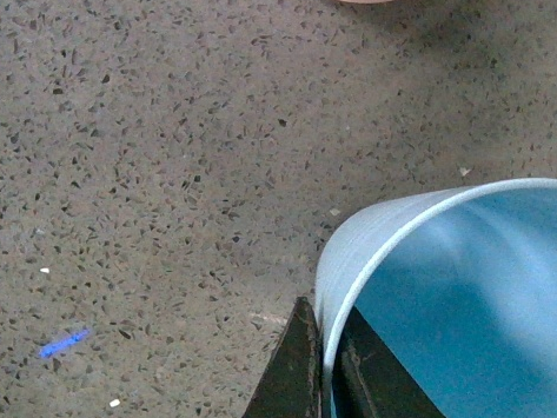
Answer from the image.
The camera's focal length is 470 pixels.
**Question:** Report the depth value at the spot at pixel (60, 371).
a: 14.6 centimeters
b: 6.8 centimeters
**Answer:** a

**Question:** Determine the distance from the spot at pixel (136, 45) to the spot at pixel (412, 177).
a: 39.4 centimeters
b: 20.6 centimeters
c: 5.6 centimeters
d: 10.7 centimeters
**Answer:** d

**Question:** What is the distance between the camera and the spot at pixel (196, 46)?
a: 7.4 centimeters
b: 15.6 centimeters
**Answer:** b

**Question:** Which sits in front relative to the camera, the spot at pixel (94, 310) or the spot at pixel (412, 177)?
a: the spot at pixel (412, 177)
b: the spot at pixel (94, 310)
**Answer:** b

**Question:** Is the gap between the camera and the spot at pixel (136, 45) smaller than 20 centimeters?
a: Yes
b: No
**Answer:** a

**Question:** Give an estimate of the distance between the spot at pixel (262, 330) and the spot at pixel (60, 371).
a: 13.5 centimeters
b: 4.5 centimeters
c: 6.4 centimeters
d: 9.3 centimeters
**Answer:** c

